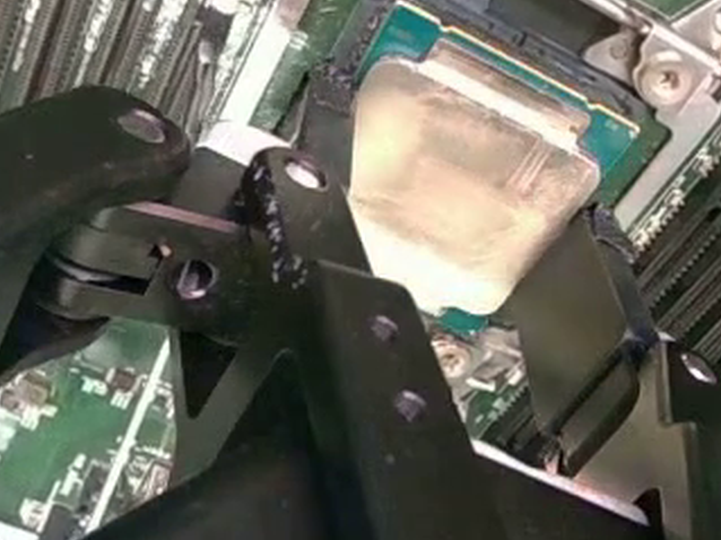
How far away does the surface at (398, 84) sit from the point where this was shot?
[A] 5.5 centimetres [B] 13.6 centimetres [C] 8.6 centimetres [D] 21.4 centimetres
[B]

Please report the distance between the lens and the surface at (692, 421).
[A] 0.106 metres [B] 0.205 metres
[A]

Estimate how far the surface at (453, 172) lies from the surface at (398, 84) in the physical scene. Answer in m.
0.018 metres

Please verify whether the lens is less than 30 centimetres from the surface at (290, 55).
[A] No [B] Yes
[B]

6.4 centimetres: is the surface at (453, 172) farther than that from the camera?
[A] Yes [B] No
[A]

